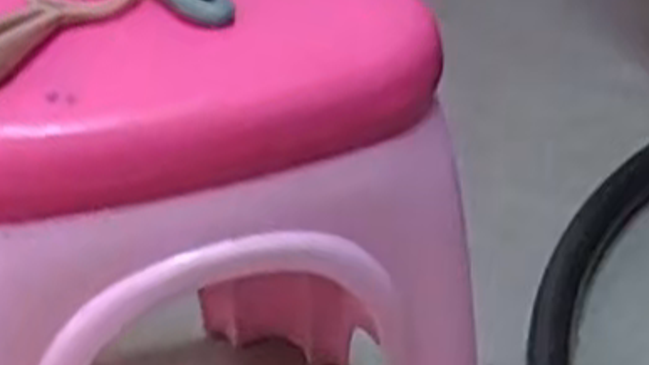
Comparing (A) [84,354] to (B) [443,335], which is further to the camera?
(B) [443,335]

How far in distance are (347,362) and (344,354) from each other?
0.035 ft

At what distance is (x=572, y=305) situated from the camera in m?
1.063

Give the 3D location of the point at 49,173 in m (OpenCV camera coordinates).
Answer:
(-0.122, -0.004, 0.542)

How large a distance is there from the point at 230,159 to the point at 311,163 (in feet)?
0.138

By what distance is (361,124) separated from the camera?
1.940 feet

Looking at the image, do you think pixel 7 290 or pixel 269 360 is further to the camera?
pixel 269 360

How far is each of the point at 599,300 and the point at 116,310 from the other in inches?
24.29

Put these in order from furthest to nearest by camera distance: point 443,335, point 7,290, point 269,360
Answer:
point 269,360 → point 443,335 → point 7,290

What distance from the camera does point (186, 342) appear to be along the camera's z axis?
102.1 cm

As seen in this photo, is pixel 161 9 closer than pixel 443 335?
Yes

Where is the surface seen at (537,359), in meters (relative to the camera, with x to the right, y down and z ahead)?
(0.174, 0.145, 1.003)

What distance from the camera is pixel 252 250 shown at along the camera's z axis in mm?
588

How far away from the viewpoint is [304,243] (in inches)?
23.77

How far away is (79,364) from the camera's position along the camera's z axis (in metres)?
0.567

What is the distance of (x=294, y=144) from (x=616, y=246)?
61.5cm

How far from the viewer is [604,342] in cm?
103.4

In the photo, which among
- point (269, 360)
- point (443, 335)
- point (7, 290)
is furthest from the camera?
point (269, 360)

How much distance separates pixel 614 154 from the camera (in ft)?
4.238

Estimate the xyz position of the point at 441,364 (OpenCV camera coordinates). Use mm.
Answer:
(69, 107, 719)

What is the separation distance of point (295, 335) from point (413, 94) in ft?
1.410

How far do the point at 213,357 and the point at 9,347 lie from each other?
0.430 meters

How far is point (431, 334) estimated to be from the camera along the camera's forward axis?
69.4cm
